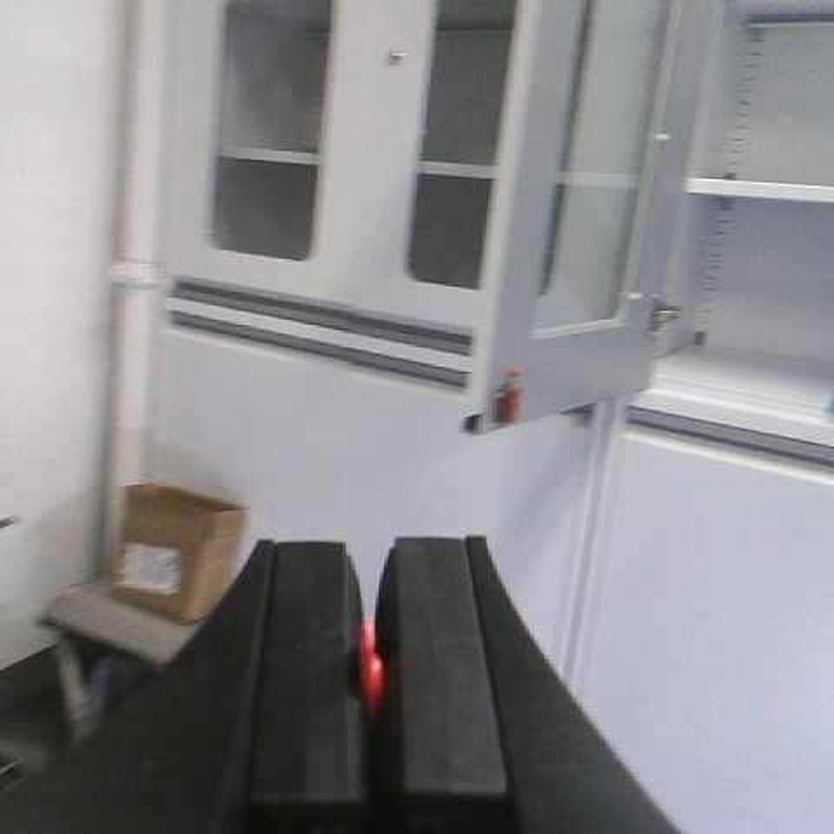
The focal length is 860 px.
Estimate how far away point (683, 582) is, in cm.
117.1
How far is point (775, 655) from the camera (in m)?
1.118
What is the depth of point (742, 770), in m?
1.154
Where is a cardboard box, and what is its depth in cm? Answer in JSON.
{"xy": [174, 565], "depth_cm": 151.1}
